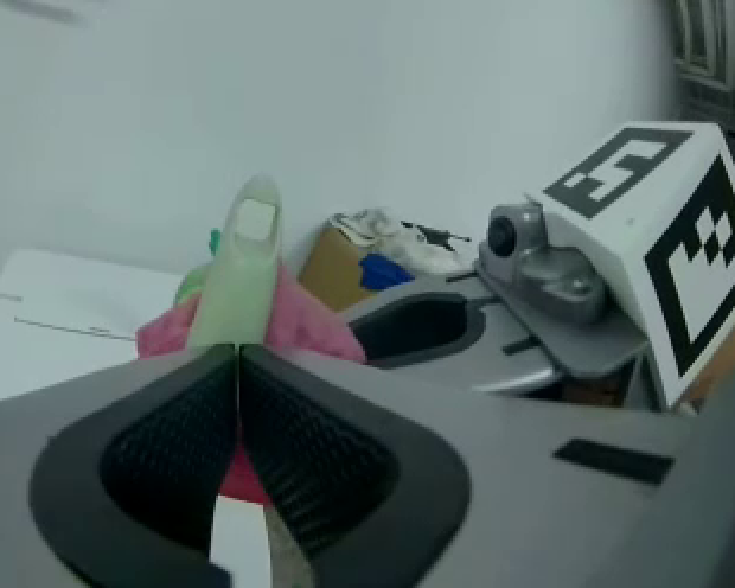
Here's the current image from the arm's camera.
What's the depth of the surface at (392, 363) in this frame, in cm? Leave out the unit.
14.1
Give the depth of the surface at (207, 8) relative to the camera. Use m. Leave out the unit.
0.455
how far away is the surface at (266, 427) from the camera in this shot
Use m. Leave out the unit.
0.100
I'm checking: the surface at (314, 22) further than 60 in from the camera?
No
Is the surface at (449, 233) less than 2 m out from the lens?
Yes
